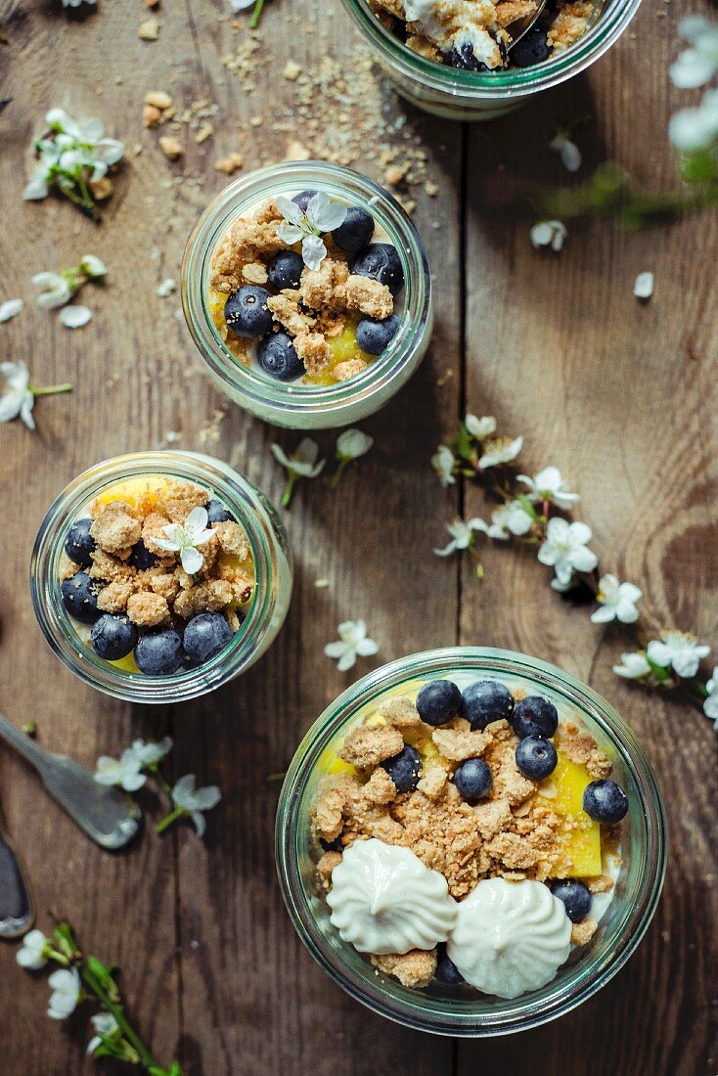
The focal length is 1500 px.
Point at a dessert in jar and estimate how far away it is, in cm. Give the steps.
Position in the image: (471, 840)
Endpoints: (306, 738), (632, 947)
Size in the image = √((632 − 306)² + (947 − 738)²) = 387 px
Real size ≈ 11.3 cm
Depth = focal length × real size ÷ size in the image = 1500 × 11.3 ÷ 387 = 43.8 cm
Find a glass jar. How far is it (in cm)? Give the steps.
Position in the image: (470, 1002)
Endpoints: (279, 818), (660, 882)
Size in the image = √((660 − 279)² + (882 − 818)²) = 386 px
Real size ≈ 11.5 cm
Depth = focal length × real size ÷ size in the image = 1500 × 11.5 ÷ 386 = 44.7 cm
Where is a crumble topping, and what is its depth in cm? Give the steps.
Position in the image: (453, 818)
Endpoints: (320, 789), (617, 837)
Size in the image = √((617 − 320)² + (837 − 789)²) = 301 px
Real size ≈ 8.7 cm
Depth = focal length × real size ÷ size in the image = 1500 × 8.7 ÷ 301 = 43.4 cm
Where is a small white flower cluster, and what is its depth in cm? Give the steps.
Position in the image: (531, 517)
Endpoints: (442, 444), (634, 619)
Size in the image = √((634 − 442)² + (619 − 444)²) = 260 px
Real size ≈ 8.4 cm
Depth = focal length × real size ÷ size in the image = 1500 × 8.4 ÷ 260 = 48.5 cm
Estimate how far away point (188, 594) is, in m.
0.436
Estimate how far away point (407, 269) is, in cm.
44.5
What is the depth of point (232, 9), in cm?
48.7
